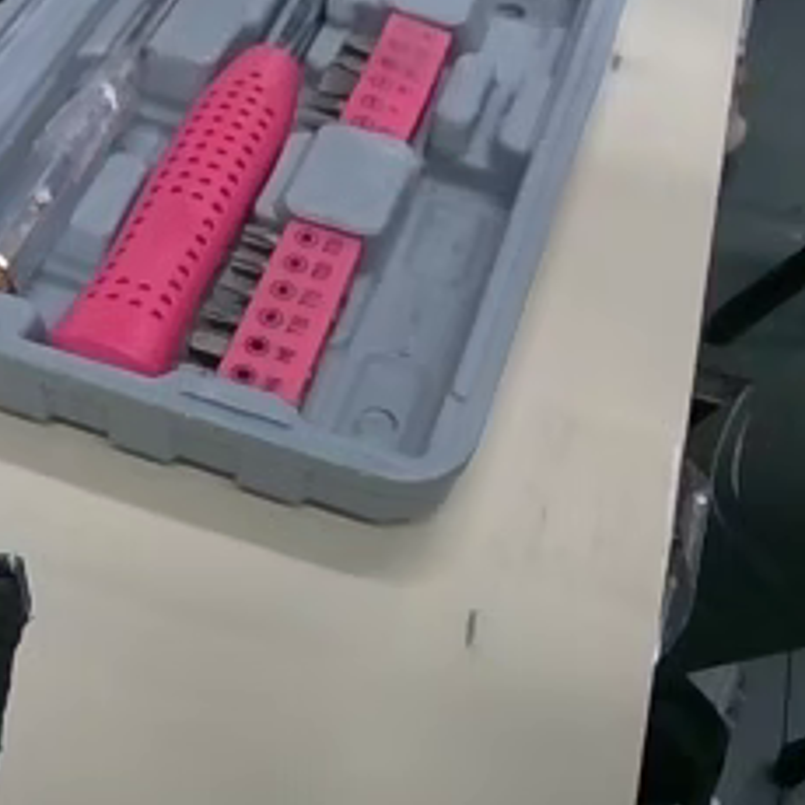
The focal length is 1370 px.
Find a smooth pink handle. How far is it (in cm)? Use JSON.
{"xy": [127, 320], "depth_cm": 25.0}
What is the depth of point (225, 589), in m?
0.24
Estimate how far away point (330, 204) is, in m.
0.28
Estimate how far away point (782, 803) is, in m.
1.01
